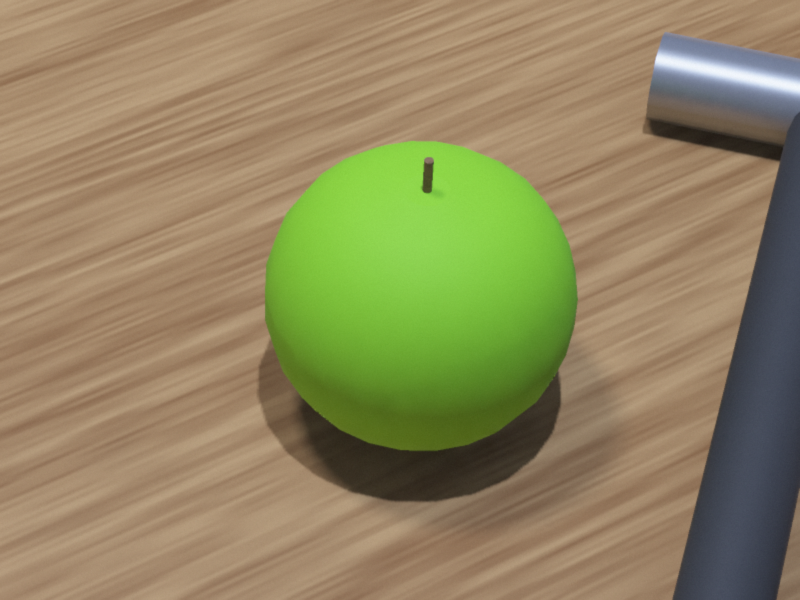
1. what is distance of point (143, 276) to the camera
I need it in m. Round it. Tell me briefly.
About 0.71 m from the camera.
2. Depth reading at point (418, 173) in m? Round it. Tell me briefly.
0.64 m, roughly.
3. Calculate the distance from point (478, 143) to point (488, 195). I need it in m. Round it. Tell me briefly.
Around 0.13 m, point to point.
